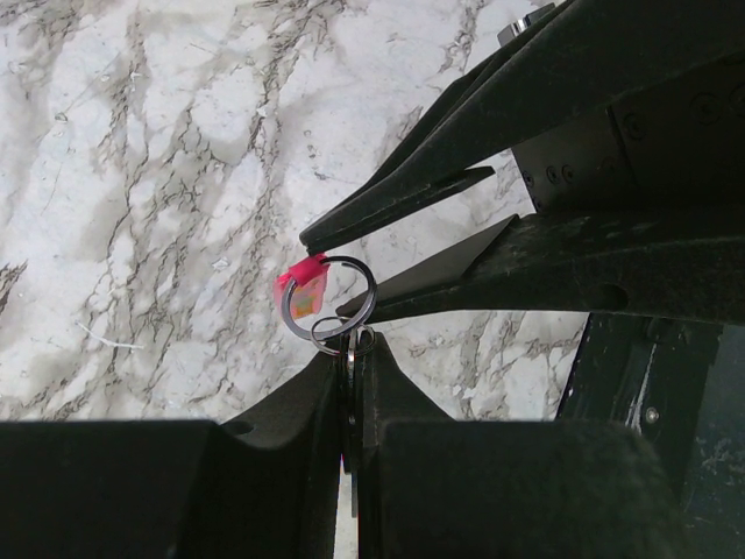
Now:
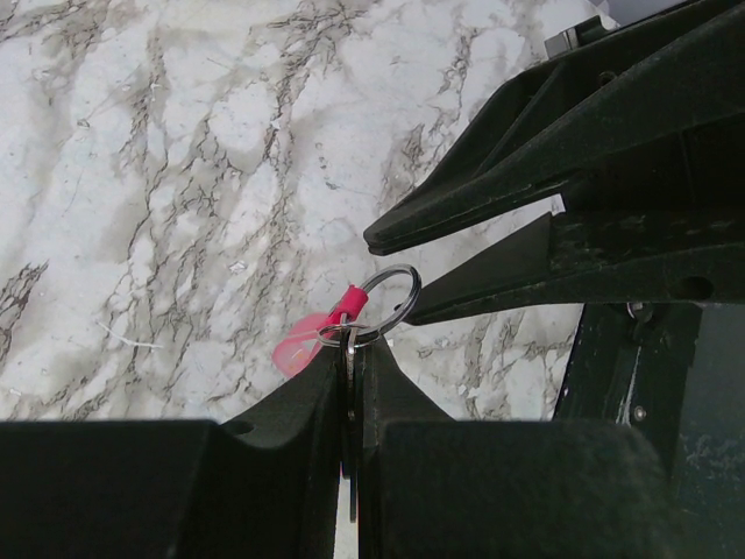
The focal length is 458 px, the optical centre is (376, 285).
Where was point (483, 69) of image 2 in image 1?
[490, 43]
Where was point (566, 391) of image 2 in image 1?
[571, 392]
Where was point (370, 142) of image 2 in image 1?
[363, 128]
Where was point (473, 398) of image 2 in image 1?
[468, 399]
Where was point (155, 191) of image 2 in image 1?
[135, 186]
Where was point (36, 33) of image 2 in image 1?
[12, 23]
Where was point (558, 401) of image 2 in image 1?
[561, 402]
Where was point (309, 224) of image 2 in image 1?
[295, 217]
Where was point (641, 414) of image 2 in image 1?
[654, 415]
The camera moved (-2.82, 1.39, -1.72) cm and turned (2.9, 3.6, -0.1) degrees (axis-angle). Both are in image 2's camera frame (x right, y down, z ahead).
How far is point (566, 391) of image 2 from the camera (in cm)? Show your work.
Same point in image 1: (571, 392)
Lens distortion: small
Corrected for the turn = (571, 392) rotated by (-2.9, -3.6, 0.1) degrees = (540, 414)
Shift in x = 540 − 566 = -26 px
Pixels from centre = 540 − 376 = 164 px
Depth = (focal length × move right − pixels from centre × move ahead) / shift = (458 × (-2.82) − 164 × (-1.72)) / (-26) = (-1291.56 − (-282.08)) / (-26) = -1009.48 / (-26) = 38.8 cm
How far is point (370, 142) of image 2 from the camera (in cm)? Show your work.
Same point in image 1: (363, 128)
Lens distortion: small
Corrected for the turn = (363, 128) rotated by (-2.9, -3.6, 0.1) degrees = (335, 153)
Shift in x = 335 − 370 = -35 px
Pixels from centre = 335 − 376 = -41 px
Depth = (focal length × move right − pixels from centre × move ahead) / shift = (458 × (-2.82) − (-41) × (-1.72)) / (-35) = (-1291.56 − 70.52) / (-35) = -1362.08 / (-35) = 38.9 cm
